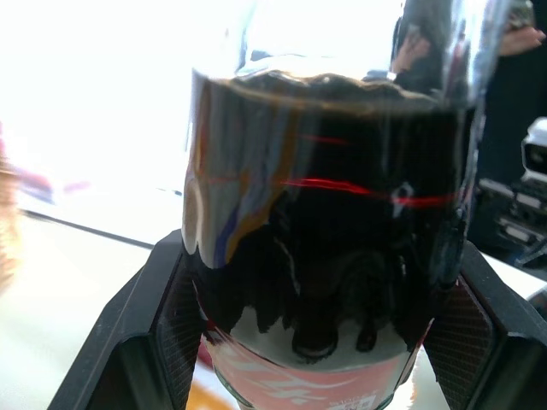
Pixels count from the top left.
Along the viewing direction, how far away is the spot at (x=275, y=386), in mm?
67
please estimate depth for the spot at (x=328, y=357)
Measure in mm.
60
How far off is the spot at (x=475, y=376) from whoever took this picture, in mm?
61
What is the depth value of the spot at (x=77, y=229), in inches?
16
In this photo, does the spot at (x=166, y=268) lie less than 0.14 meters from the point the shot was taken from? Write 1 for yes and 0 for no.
1
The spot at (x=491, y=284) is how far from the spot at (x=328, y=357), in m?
0.04
